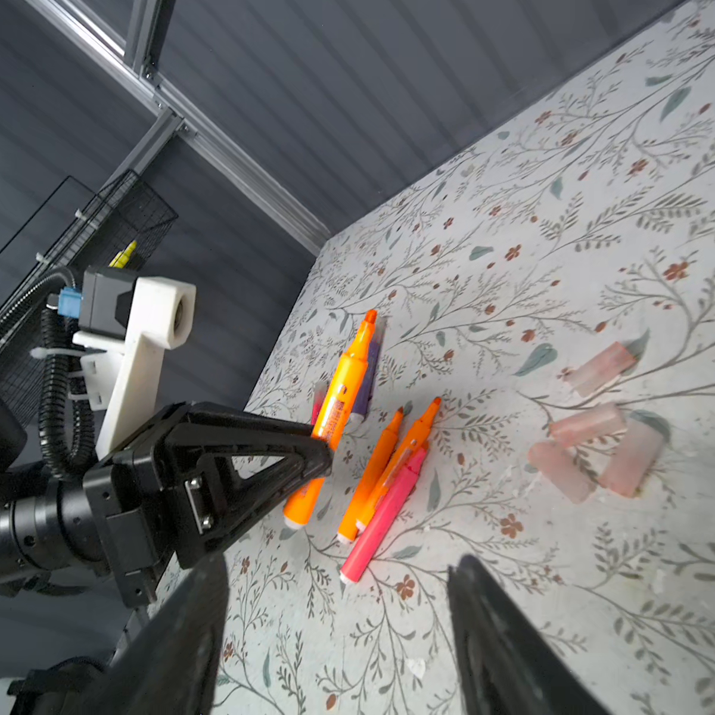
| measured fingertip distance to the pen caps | 20 cm. |
